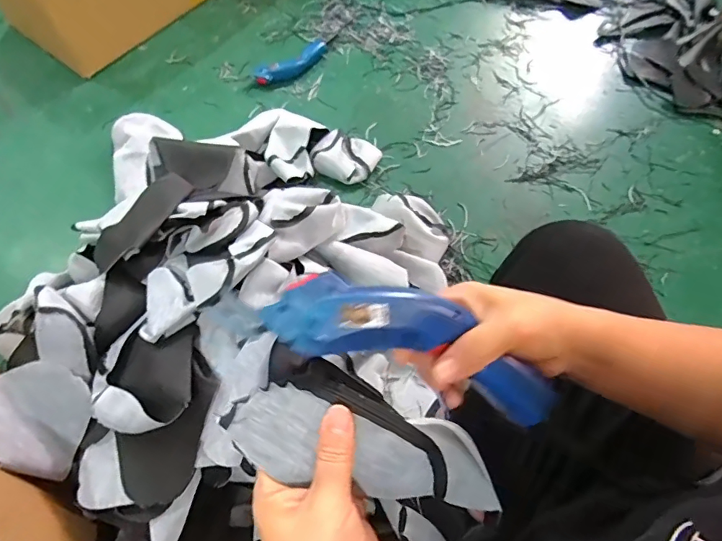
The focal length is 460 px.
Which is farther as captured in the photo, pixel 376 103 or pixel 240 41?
pixel 240 41

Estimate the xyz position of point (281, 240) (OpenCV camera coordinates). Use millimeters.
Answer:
(-125, -47, 732)

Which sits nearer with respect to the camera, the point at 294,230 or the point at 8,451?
the point at 8,451

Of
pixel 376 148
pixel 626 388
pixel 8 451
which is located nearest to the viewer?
pixel 626 388

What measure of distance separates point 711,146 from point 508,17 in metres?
0.62

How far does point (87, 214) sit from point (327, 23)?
31.33 inches

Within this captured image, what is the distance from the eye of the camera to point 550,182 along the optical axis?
1.02m

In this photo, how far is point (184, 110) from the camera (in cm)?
113.3

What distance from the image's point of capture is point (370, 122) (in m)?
1.12

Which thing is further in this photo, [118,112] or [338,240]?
[118,112]

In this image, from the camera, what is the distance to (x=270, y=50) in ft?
4.11

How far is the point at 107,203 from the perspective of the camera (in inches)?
40.60

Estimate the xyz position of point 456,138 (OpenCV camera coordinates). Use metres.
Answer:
(0.225, -0.311, 1.095)

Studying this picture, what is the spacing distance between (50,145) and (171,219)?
609 millimetres

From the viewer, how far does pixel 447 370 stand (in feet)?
0.99

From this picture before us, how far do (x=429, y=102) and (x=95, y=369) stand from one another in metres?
0.92

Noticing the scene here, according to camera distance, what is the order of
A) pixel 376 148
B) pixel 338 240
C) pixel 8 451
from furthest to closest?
1. pixel 376 148
2. pixel 338 240
3. pixel 8 451

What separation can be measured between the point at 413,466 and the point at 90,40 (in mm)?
1271

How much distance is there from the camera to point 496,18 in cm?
128.7

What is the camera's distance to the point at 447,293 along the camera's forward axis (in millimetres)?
337

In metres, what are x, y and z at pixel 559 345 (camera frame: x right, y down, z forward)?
(0.134, 0.051, 0.313)

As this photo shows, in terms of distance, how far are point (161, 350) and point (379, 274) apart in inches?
13.94

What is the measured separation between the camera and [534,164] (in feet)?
3.43
